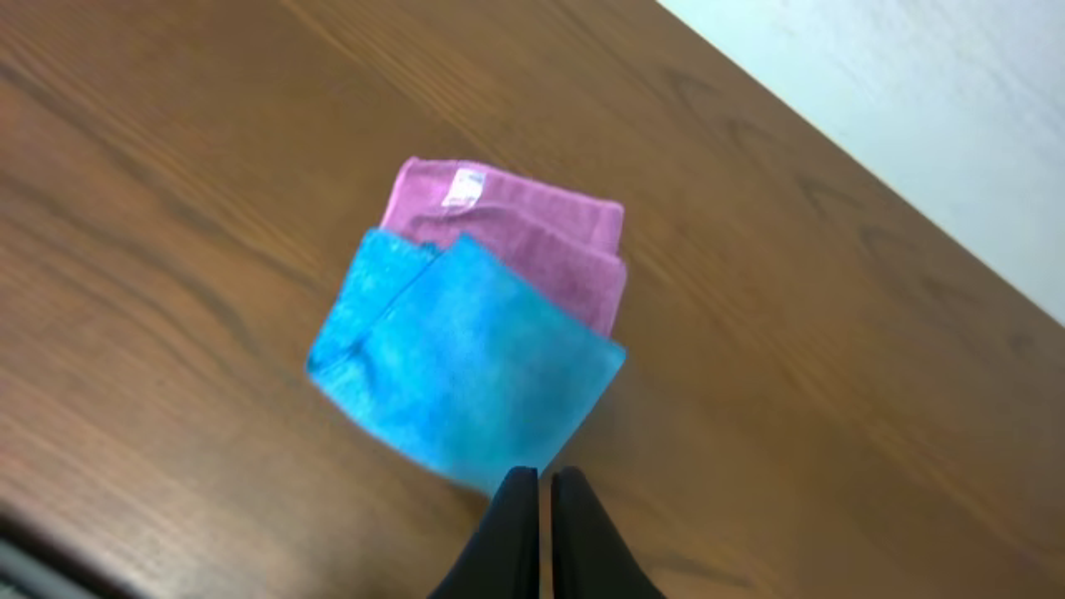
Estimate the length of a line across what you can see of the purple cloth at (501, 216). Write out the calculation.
True span ≈ 17.2 cm
Endpoints: (403, 168), (625, 276)
Span in the image = √((625 − 403)² + (276 − 168)²) = 247 px
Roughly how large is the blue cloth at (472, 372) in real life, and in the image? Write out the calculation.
True span ≈ 16.4 cm
Endpoints: (345, 281), (565, 440)
Span in the image = √((565 − 345)² + (440 − 281)²) = 271 px
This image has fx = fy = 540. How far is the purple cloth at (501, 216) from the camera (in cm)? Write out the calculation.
Depth = focal length × true span ÷ span in the image = 540 × 17.2 ÷ 247 = 37.6 cm
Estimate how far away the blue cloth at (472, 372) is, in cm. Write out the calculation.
Depth = focal length × true span ÷ span in the image = 540 × 16.4 ÷ 271 = 32.7 cm
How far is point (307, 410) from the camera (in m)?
0.353
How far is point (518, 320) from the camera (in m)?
0.323
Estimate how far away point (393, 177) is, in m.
0.438
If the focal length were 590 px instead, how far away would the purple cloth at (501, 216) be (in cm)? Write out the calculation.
Depth = focal length × true span ÷ span in the image = 590 × 17.2 ÷ 247 = 41.1 cm
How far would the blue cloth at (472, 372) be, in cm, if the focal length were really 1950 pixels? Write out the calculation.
Depth = focal length × true span ÷ span in the image = 1950 × 16.4 ÷ 271 = 118.0 cm
